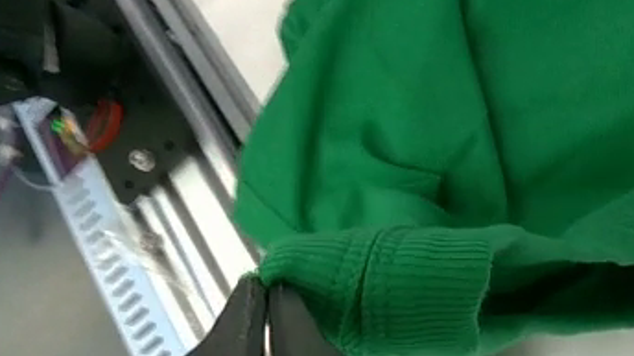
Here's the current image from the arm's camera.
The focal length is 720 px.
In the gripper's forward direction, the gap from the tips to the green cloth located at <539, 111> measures 17.0 cm.
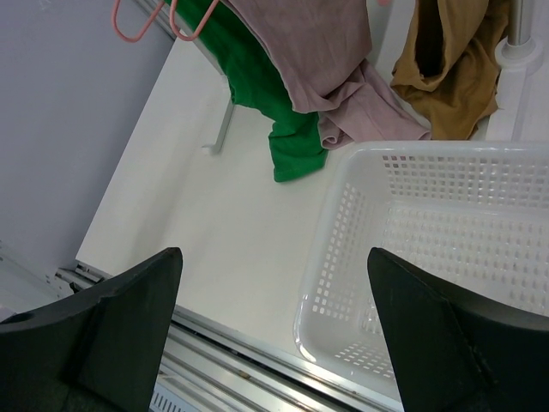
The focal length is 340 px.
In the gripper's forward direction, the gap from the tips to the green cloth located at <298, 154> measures 35.1 cm.
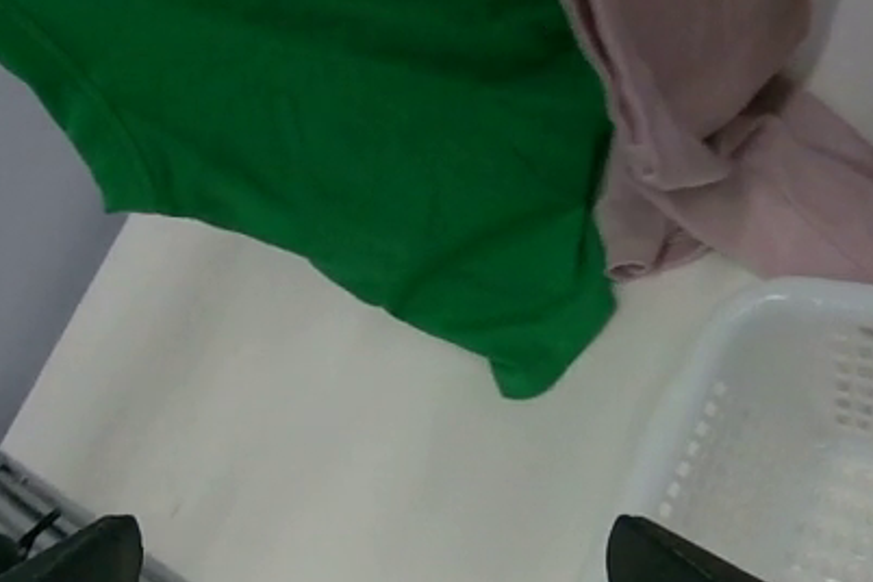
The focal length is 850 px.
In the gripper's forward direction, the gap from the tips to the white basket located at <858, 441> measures 18.1 cm.
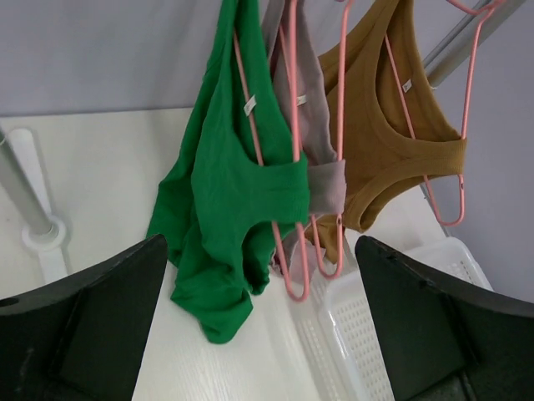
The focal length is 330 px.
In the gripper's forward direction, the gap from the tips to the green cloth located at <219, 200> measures 16.9 cm.
